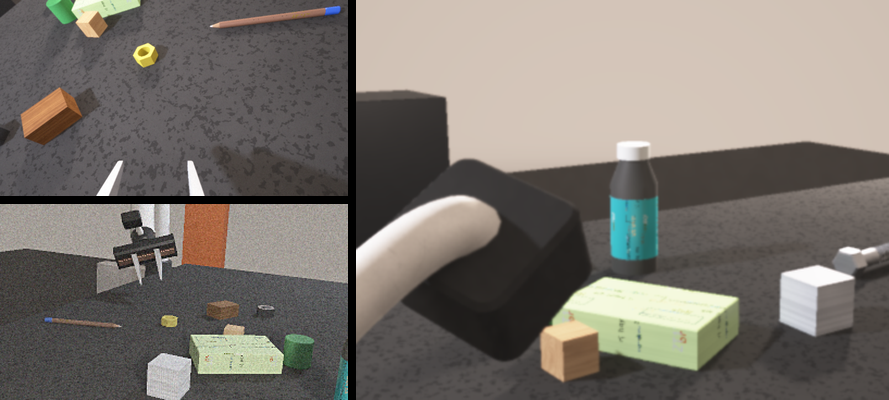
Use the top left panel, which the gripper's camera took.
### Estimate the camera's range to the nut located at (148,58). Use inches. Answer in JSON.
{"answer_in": 9.0}

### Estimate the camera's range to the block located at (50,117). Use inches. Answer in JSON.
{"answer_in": 7.9}

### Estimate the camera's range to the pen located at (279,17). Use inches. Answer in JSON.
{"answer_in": 8.4}

